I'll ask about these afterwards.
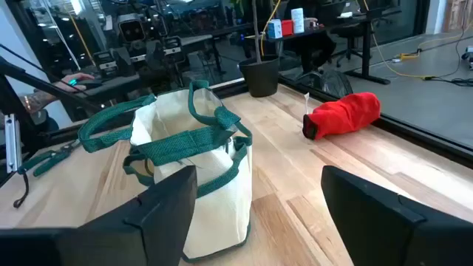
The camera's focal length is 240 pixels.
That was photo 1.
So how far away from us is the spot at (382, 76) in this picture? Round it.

296 cm

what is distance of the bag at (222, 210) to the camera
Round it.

22 cm

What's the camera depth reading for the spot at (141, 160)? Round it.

22 cm

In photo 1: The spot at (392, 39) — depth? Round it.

419 cm

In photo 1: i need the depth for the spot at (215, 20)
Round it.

346 cm

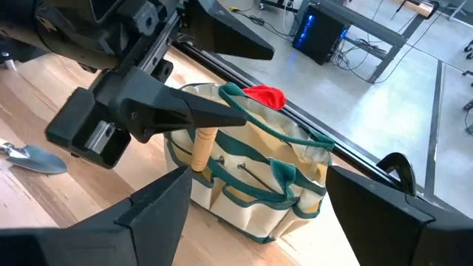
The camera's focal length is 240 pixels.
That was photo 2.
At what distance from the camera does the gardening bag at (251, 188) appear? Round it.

25 cm

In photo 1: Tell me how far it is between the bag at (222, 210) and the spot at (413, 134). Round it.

33 cm

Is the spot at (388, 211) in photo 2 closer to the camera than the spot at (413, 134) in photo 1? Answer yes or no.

yes

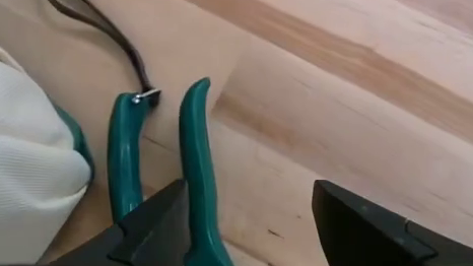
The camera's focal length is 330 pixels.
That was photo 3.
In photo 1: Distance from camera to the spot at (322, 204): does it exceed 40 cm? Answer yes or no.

no

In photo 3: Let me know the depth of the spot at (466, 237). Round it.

14 cm

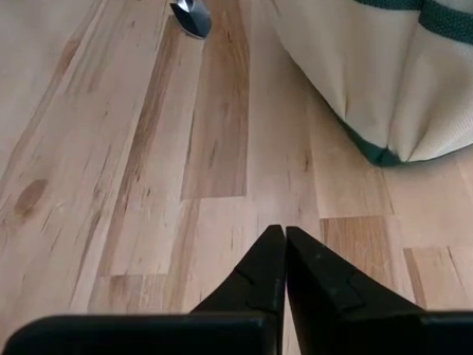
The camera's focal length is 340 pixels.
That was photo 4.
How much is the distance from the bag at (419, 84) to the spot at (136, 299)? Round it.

19 cm

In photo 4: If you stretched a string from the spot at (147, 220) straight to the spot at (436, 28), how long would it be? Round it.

19 cm

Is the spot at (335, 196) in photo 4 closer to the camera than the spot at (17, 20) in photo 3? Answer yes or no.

no

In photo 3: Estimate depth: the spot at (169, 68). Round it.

15 cm

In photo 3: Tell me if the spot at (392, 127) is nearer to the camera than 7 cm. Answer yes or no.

no

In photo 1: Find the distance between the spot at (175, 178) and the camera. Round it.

9 cm

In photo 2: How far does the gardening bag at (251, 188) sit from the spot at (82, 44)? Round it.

19 cm

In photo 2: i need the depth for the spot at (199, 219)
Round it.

33 cm

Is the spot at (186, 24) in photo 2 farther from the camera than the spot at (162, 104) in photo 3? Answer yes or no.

yes

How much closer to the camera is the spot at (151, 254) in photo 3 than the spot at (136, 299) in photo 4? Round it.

13 cm

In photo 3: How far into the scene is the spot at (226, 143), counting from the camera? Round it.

15 cm

